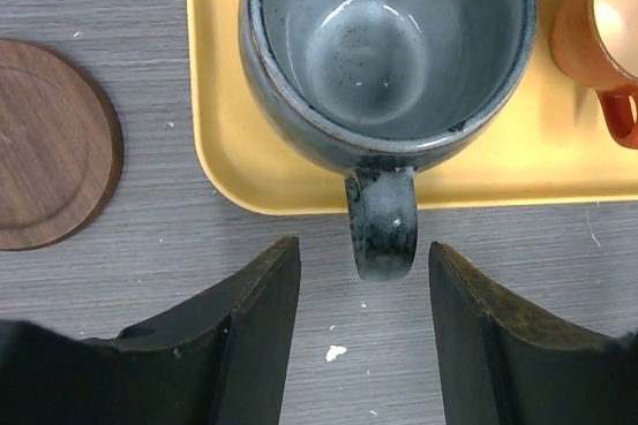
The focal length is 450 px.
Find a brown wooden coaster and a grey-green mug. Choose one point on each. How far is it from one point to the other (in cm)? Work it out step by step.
Brown wooden coaster: pixel (52, 145), depth: about 19.2 cm
Grey-green mug: pixel (388, 36), depth: about 19.0 cm
Offset across the image: about 15.1 cm
Depth offset = 19.2 - 19.0 = 0.2 cm
Straight-line distance = sqrt(offset across the image^2 + depth offset^2) = sqrt(15.1^2 + 0.2^2) = 15.1 cm
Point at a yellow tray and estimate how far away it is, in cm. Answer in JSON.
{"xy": [462, 181], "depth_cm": 21.6}
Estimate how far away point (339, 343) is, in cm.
22.0
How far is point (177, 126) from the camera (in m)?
0.202
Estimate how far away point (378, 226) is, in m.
0.135
